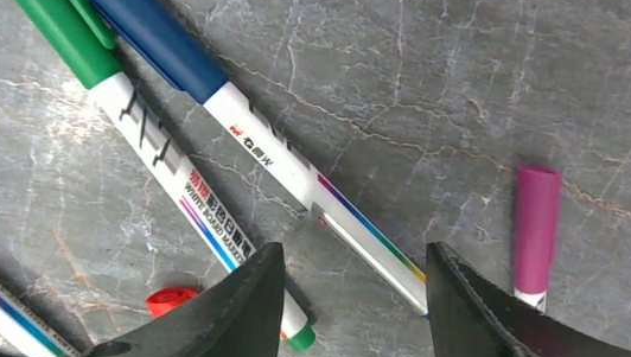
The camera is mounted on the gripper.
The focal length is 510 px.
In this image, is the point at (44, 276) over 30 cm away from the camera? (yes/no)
No.
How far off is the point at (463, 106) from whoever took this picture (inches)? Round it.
6 in.
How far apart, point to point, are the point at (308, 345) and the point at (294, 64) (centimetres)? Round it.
9 cm.
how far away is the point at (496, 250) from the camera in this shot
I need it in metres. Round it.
0.16 m.
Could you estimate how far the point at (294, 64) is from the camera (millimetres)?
145 mm.
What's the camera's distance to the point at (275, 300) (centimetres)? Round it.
13 cm.
